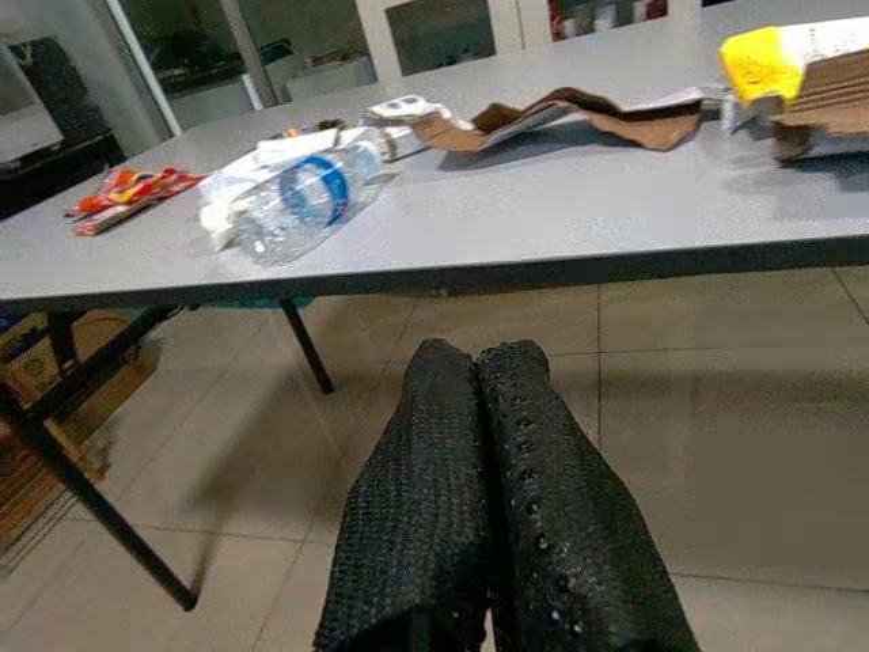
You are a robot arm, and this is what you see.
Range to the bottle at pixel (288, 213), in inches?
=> 15.5 in.
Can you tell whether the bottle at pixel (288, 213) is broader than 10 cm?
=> No.
